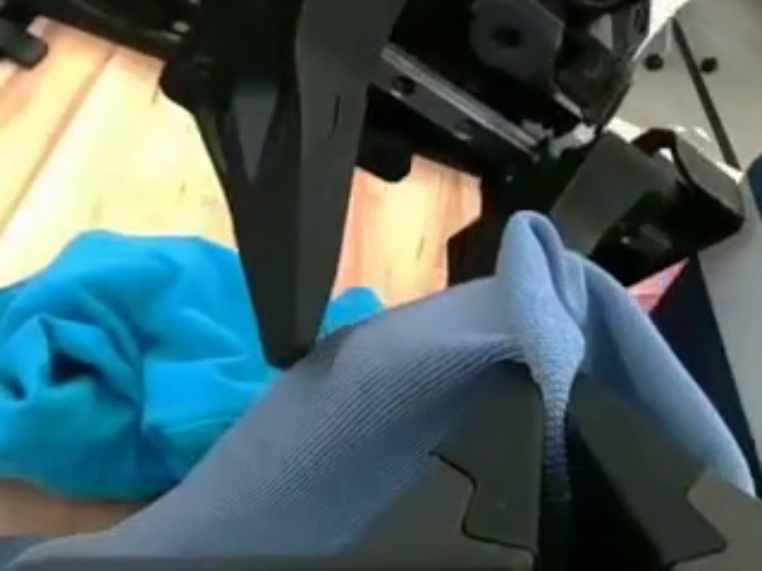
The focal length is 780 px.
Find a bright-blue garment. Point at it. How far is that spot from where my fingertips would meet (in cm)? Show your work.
Where the fingertips would meet: pixel (547, 394), depth ≈ 10.9 cm
Bright-blue garment: pixel (68, 381), depth ≈ 29.1 cm
Ahead = object depth - fingertip depth = 29.1 - 10.9 = 18.2 cm
Right of the fingertips ≈ -16.3 cm
Down from the fingertips ≈ 2.6 cm
Straight-line distance = sqrt(ahead^2 + right^2 + down^2) = sqrt(18.2^2 + (-16.3)^2 + 2.6^2) = 24.6 cm
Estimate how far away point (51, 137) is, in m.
0.45
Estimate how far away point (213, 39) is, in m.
0.17
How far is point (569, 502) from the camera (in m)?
0.09
